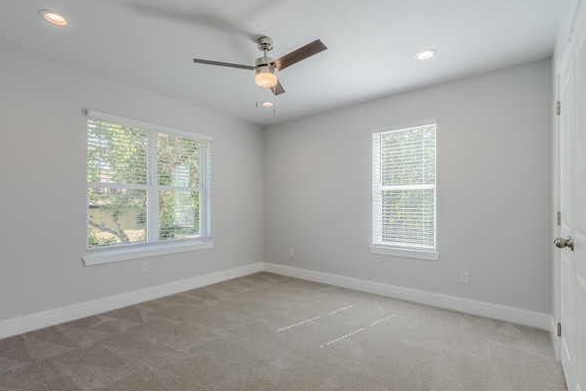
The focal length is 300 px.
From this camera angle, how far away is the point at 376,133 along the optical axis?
403 centimetres

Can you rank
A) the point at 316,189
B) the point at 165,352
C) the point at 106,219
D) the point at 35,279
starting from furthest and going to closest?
the point at 316,189 → the point at 106,219 → the point at 35,279 → the point at 165,352

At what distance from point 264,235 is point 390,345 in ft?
10.4

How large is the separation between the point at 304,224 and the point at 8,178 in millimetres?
3547

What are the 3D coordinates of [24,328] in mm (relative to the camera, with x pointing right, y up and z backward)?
(-2485, -1229, -2698)

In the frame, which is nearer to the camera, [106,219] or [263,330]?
[263,330]

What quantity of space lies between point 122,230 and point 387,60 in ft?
11.5

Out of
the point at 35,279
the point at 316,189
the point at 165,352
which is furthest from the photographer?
the point at 316,189

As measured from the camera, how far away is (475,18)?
2313mm

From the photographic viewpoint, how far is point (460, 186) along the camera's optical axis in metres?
3.37

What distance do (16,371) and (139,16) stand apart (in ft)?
8.96

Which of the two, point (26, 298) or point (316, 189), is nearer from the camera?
point (26, 298)

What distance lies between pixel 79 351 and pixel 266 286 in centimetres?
234

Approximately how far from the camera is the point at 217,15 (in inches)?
88.7

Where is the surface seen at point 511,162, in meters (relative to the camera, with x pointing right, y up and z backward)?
(2.21, 0.33, -3.08)

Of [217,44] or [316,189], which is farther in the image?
[316,189]

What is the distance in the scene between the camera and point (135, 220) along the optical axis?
3.70 m

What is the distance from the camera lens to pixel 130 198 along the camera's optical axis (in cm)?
364

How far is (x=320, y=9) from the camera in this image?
220 cm

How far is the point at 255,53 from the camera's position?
2812mm

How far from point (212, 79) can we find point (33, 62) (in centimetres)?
166

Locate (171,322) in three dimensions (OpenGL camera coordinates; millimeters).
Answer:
(-1236, -1287, -2990)

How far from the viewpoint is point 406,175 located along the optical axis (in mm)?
3814
